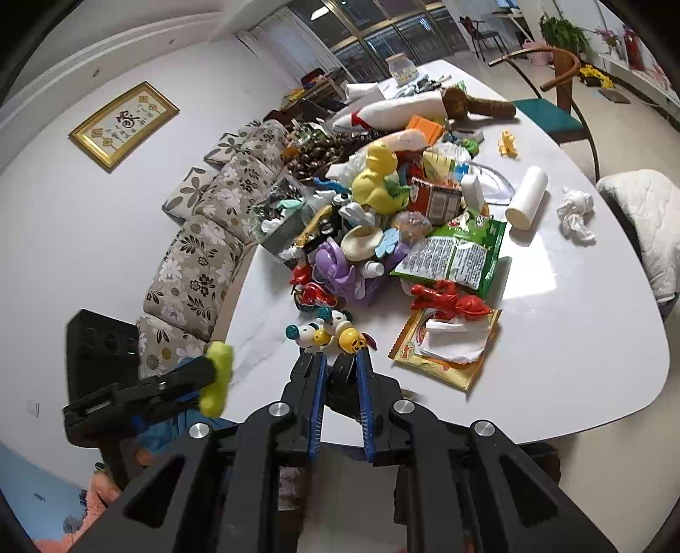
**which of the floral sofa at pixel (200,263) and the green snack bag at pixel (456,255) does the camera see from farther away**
floral sofa

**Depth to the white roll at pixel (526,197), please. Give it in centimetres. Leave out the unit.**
27

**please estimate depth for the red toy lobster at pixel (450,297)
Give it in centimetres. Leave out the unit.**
26

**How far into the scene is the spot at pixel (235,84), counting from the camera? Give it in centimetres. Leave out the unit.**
224

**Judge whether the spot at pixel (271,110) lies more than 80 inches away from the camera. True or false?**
True.

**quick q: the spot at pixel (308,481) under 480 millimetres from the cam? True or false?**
False.

